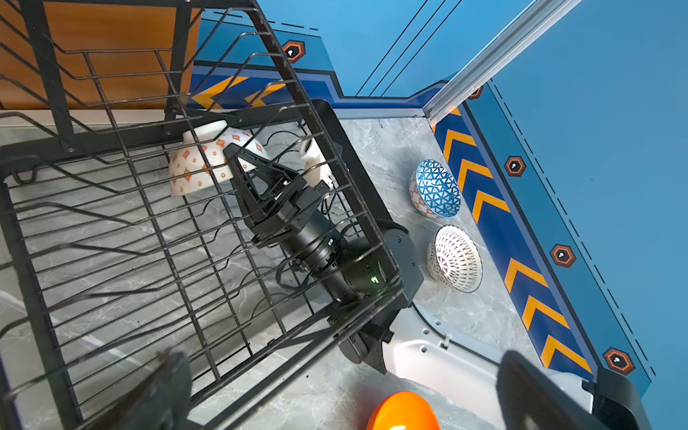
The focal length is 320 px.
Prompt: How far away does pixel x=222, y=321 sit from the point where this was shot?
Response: Approximately 400 millimeters

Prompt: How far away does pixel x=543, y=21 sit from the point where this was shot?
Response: Approximately 583 millimeters

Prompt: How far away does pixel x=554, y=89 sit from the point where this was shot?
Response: Approximately 609 millimeters

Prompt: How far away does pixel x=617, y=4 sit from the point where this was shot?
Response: Approximately 512 millimeters

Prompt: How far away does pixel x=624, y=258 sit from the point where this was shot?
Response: Approximately 581 millimeters

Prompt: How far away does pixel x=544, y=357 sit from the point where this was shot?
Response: Approximately 731 millimeters

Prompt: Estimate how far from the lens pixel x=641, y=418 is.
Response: Approximately 257 millimeters

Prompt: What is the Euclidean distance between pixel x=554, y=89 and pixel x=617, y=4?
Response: Approximately 149 millimeters

